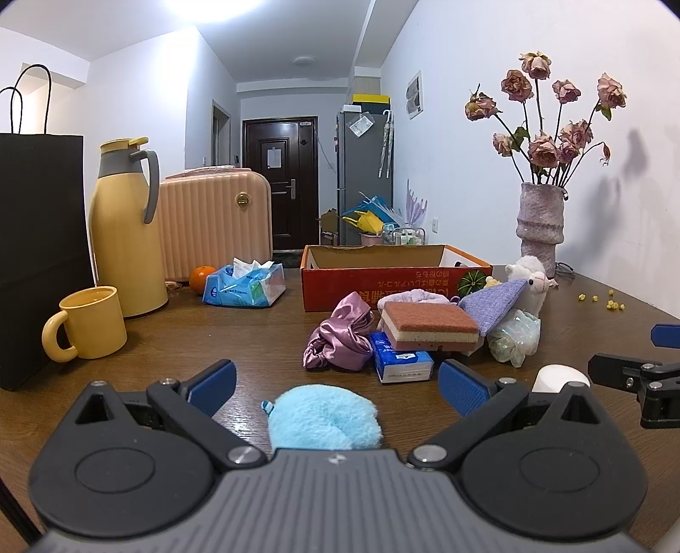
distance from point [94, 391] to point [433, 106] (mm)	2304
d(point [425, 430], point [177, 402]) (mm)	223
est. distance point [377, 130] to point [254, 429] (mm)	3250
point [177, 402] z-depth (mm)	80
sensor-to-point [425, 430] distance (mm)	245
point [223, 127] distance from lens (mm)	3736
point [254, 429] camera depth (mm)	245
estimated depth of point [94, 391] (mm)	74
